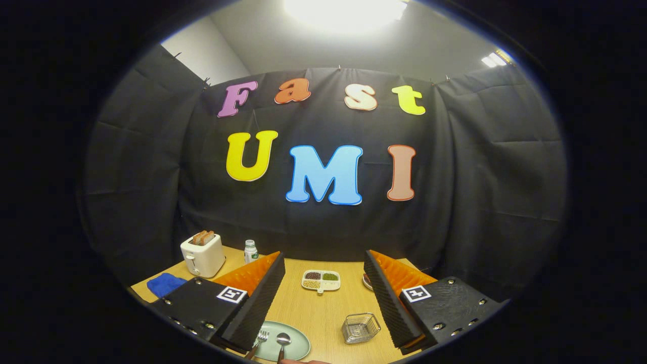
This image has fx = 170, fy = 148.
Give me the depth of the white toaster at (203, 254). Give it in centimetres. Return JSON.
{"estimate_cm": 44.2}

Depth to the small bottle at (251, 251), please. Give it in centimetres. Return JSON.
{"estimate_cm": 55.1}

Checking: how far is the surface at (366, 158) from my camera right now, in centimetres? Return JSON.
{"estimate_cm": 72.7}

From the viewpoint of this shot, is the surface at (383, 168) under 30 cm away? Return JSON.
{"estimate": false}

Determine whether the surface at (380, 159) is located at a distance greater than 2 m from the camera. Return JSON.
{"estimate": false}

